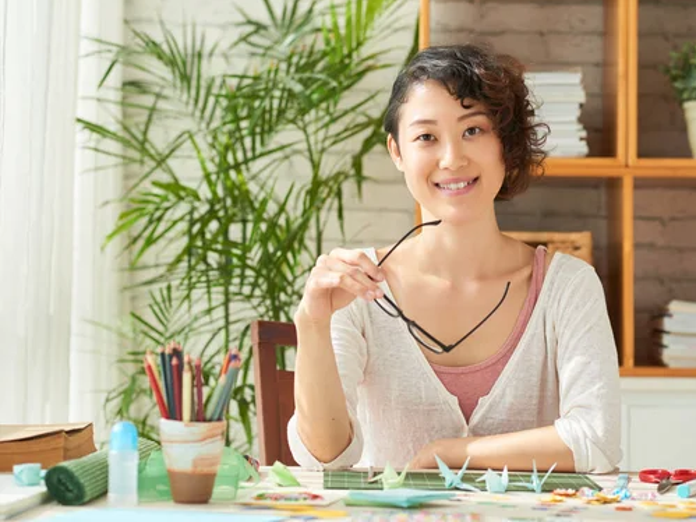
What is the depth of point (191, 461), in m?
2.13
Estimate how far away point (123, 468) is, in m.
2.18
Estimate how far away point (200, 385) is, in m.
2.11
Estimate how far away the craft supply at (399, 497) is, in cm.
216.7
